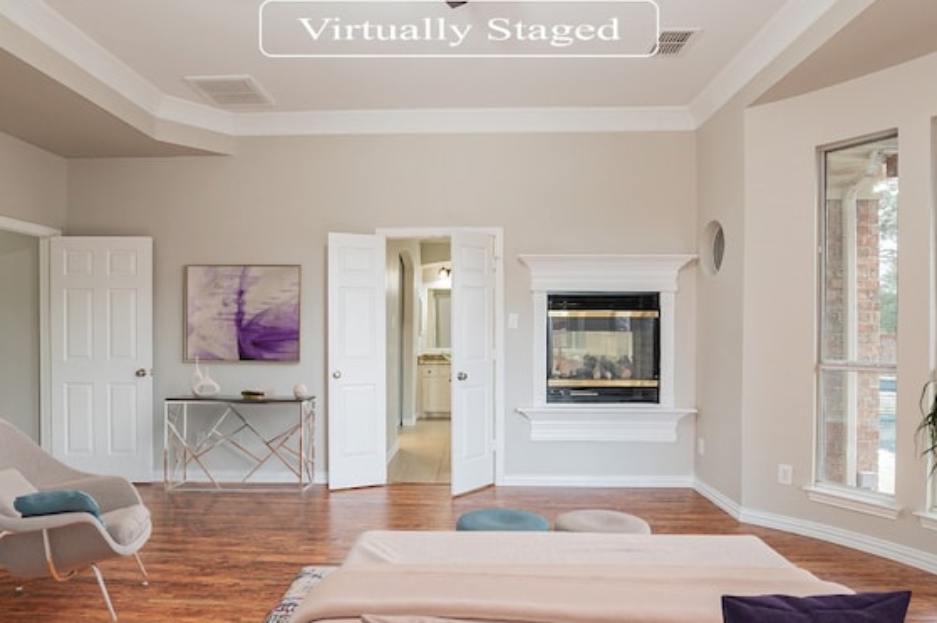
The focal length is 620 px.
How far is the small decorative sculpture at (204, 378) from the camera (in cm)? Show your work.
Edge pixels: (196, 361), (219, 393)
Physical size ≈ 31.6 cm
Size in pixels = sqrt((219 - 196)^2 + (393 - 361)^2) = 39 px
Depth = focal length * physical size / size in pixels = 620 * 31.6 / 39 = 502.4 cm
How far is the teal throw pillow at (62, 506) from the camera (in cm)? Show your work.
Edge pixels: (13, 501), (99, 506)
Physical size ≈ 36.7 cm
Size in pixels = sqrt((99 - 13)^2 + (506 - 501)^2) = 86 px
Depth = focal length * physical size / size in pixels = 620 * 36.7 / 86 = 264.6 cm
